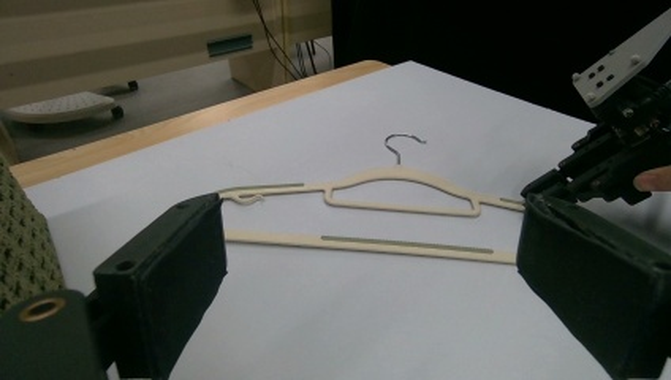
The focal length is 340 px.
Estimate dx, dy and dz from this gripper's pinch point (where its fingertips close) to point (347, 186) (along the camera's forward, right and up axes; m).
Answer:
(0.247, 0.002, 0.012)

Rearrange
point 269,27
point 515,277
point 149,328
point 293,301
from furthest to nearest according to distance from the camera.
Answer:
point 269,27 → point 515,277 → point 293,301 → point 149,328

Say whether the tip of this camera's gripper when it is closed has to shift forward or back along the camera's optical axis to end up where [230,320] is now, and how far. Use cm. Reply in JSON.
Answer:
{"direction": "forward", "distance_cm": 12.9}

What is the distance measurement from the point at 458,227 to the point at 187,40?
55.36 inches

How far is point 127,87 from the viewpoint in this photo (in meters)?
1.968

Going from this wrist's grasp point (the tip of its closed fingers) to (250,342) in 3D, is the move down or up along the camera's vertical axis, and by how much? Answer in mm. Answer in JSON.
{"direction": "down", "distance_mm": 95}

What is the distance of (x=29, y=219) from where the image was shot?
25.0 cm

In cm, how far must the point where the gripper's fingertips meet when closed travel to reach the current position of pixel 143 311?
7.0

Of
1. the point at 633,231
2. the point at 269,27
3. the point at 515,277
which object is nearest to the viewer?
the point at 515,277

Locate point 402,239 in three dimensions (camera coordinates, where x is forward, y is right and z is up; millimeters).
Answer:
(307, 59, -44)

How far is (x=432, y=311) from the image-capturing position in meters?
0.253

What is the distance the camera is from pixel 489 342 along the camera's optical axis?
23.5 centimetres

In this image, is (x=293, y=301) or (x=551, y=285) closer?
(x=551, y=285)

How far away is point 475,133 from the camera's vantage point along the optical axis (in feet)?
1.504

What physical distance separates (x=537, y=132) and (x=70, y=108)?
1.838 metres

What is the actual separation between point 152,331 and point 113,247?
0.275 m

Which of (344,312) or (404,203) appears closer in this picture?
(344,312)

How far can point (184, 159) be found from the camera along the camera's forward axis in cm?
39.4

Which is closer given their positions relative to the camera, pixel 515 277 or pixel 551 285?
pixel 551 285

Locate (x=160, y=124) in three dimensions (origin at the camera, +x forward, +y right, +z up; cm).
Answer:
(49.7, -25.5, 9.6)

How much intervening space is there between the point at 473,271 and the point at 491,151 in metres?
0.202

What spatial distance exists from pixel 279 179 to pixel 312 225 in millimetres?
79

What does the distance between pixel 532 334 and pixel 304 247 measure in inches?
7.17

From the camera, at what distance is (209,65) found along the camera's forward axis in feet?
7.446

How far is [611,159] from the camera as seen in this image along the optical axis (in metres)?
0.283

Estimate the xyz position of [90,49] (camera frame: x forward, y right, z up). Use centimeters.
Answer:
(117.2, -84.4, 48.3)

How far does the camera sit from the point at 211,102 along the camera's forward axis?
186.0 centimetres
